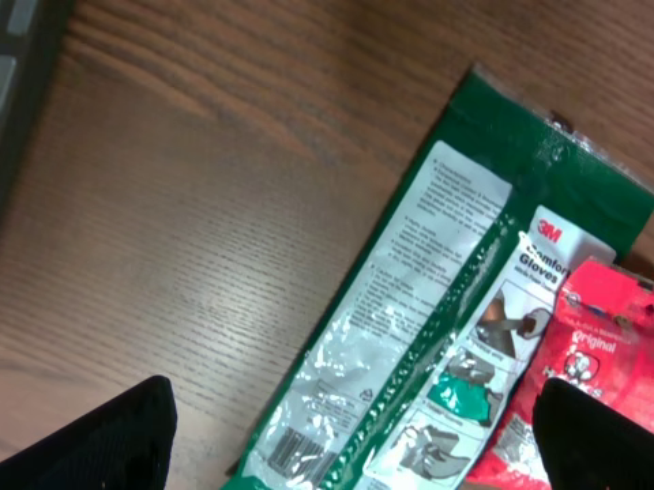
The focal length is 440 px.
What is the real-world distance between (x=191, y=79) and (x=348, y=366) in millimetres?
187

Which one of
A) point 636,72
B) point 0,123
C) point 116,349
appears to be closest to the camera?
point 0,123

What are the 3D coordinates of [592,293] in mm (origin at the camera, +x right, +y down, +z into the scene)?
(152, 28, 244)

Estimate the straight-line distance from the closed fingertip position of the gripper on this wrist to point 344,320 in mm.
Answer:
168

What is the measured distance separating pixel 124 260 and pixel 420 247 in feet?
0.571

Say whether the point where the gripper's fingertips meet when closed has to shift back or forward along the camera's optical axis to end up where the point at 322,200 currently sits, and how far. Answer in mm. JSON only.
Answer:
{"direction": "forward", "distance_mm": 162}

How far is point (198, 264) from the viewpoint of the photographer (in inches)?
10.54

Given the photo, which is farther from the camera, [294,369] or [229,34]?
[294,369]

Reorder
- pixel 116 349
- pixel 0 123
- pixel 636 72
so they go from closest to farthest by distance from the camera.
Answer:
pixel 0 123
pixel 636 72
pixel 116 349

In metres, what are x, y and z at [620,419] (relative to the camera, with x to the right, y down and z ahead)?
(0.048, 0.029, 0.069)

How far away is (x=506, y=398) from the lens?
264 millimetres

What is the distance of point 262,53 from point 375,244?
0.121 meters

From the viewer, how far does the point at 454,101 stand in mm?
243

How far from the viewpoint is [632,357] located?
23.8 centimetres

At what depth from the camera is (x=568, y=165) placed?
0.810 feet

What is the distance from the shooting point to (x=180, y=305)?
27.3 cm

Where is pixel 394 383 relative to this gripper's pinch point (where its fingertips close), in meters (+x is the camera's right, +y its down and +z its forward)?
(0.037, 0.050, 0.172)

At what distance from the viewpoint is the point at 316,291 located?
26.9 cm

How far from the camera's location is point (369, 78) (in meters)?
0.242

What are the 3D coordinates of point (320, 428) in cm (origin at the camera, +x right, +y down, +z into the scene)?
(-0.4, 11.4, 27.6)

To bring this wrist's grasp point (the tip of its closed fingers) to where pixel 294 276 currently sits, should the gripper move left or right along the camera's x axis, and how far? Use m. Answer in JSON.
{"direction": "left", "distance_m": 0.023}

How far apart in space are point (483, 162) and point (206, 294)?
18.0cm

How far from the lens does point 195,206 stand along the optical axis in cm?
26.0

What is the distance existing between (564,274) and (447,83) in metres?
0.128

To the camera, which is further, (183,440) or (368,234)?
(183,440)

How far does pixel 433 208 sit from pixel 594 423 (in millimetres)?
185
